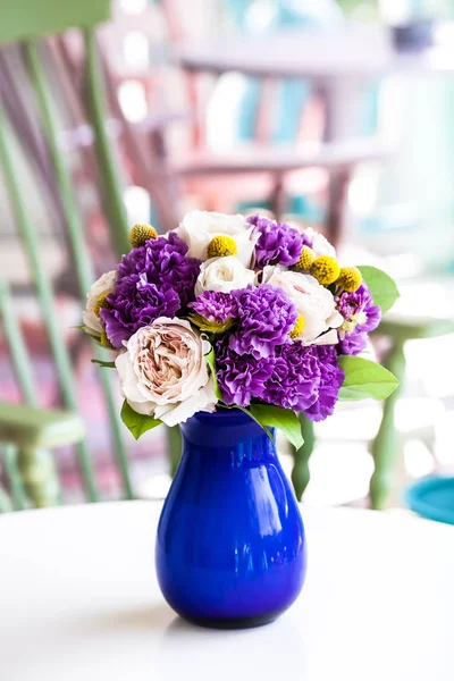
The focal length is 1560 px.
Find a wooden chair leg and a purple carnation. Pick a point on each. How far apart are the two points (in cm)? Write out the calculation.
Wooden chair leg: at (387, 435), depth: about 192.5 cm
Purple carnation: at (150, 286), depth: about 127.4 cm
Difference across the image: about 30.6 cm
Depth difference = 192.5 - 127.4 = 65.1 cm
Straight-line distance = sqrt(difference across the image^2 + depth difference^2) = sqrt(30.6^2 + 65.1^2) = 71.9 cm
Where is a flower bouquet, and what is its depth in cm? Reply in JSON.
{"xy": [235, 388], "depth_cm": 125.8}
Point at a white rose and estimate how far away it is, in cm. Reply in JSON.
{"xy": [167, 371], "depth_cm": 125.9}
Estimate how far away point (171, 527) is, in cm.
135.3
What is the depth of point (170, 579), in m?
1.353
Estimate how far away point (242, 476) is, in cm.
134.3
